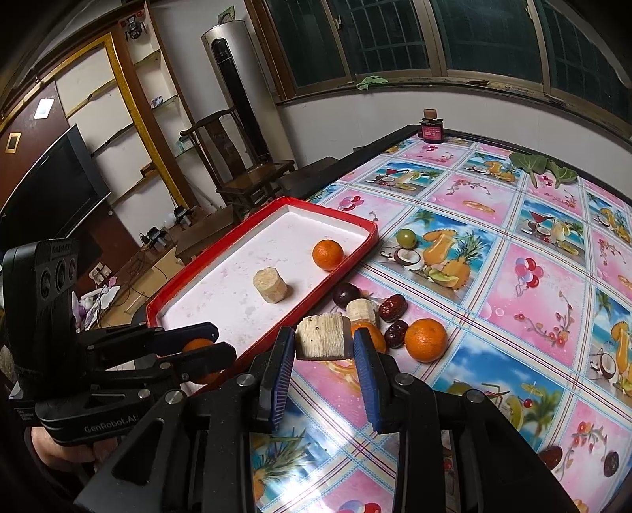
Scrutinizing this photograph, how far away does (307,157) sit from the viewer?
2021mm

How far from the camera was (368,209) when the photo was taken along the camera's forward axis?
0.368 metres

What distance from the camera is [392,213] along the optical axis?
0.348 m

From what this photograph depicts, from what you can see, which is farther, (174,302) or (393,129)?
(393,129)

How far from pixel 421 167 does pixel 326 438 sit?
478 millimetres

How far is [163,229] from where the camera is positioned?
166.2cm

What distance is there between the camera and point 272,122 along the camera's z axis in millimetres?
1704

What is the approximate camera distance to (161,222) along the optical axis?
1701mm

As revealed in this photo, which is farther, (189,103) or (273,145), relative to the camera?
(273,145)

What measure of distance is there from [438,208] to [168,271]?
1.729m

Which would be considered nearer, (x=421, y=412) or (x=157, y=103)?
(x=421, y=412)

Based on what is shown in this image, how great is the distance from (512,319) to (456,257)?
102 millimetres

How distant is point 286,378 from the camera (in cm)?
9.4

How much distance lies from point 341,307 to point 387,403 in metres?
0.174

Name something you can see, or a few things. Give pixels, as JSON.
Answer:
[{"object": "television", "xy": [51, 189]}]

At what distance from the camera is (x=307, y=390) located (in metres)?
0.198

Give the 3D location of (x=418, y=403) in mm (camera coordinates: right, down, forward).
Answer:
(30, 41, 64)

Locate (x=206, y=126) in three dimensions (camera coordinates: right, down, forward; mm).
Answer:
(-789, -985, 1296)
